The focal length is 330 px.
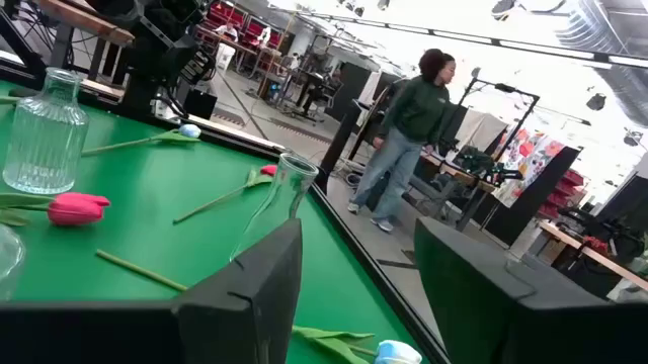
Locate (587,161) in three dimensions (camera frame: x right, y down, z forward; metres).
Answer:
(3.696, -0.264, 4.539)

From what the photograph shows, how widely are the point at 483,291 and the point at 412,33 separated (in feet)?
19.297

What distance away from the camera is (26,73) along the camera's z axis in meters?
0.586

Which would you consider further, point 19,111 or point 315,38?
point 315,38

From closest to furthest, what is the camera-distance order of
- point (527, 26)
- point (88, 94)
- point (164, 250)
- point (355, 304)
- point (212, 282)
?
1. point (212, 282)
2. point (164, 250)
3. point (355, 304)
4. point (88, 94)
5. point (527, 26)

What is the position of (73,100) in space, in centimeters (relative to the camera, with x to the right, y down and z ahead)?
(-25.9, -8.3, 33.8)

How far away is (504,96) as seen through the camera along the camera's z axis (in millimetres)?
3827

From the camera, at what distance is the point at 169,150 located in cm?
60.2

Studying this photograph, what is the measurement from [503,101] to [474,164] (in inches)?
40.91

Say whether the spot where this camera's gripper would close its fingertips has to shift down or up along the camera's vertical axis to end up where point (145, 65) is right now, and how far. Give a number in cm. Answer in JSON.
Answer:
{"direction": "up", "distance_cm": 23.8}

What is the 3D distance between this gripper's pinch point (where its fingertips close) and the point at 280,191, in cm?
24.9

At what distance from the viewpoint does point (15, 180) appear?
33.3cm

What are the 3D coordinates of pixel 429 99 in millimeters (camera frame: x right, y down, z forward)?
(897, -676, 2750)

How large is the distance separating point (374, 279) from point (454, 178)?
3.056 metres

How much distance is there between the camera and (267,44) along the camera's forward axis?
17.057ft

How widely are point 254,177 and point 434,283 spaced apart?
59.1 centimetres

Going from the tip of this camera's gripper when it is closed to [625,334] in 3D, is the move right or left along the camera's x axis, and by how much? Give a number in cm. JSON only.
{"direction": "right", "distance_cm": 2.6}

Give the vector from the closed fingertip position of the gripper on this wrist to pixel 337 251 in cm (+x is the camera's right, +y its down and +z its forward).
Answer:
(1.4, 9.6, 42.1)

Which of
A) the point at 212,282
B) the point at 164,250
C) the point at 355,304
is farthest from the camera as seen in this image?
the point at 355,304

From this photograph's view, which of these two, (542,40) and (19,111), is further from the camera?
(542,40)

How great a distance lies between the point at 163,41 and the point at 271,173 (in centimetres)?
31.8

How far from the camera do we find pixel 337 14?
213.68 inches

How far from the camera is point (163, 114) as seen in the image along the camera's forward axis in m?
0.696

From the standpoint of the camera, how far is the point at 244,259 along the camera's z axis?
75 mm

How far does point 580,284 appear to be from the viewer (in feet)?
8.319

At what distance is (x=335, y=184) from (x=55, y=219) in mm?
3660
